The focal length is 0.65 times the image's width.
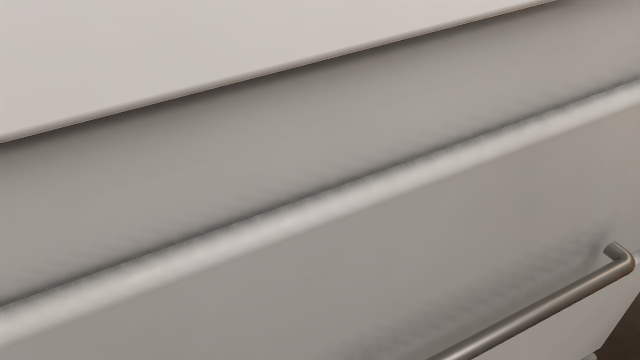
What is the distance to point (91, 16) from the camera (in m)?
0.138

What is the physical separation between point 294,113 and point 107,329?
5.62 inches

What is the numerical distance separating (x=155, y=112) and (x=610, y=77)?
313 mm

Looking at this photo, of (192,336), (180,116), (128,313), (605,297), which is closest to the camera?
(180,116)

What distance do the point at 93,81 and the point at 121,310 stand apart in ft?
0.380

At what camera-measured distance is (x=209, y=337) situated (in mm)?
248

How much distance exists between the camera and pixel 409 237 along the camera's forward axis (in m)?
0.278

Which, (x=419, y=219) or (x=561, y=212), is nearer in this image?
(x=419, y=219)

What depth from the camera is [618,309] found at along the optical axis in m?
0.622

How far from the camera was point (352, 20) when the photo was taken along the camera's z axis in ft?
0.587

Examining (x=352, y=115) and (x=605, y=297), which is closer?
(x=352, y=115)

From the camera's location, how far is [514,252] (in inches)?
14.16

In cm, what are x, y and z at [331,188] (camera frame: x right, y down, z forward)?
(0.7, 0.5, 24.8)

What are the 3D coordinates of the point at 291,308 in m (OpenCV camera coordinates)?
(-0.018, 0.082, 0.267)

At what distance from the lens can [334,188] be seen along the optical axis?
0.803 ft

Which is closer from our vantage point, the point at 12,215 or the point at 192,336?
the point at 12,215

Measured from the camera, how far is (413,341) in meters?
0.375

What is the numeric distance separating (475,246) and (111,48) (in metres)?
0.280

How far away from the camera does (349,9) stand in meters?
0.175

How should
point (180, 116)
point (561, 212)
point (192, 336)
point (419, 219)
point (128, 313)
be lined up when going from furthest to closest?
point (561, 212)
point (419, 219)
point (192, 336)
point (128, 313)
point (180, 116)

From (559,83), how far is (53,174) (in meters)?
0.301

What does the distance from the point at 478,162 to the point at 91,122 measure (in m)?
0.215

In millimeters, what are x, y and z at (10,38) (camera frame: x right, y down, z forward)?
(-97, -45, 132)
